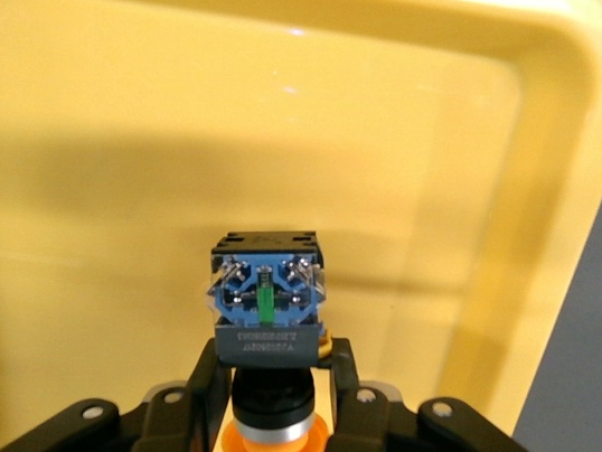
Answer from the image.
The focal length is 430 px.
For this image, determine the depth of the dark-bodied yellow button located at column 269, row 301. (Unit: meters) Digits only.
0.139
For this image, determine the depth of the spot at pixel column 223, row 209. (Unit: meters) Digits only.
0.177
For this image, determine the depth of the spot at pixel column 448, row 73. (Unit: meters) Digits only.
0.161
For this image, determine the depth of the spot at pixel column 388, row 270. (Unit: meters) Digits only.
0.187
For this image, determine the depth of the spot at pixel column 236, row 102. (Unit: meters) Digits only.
0.163
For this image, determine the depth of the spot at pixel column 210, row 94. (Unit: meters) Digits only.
0.162
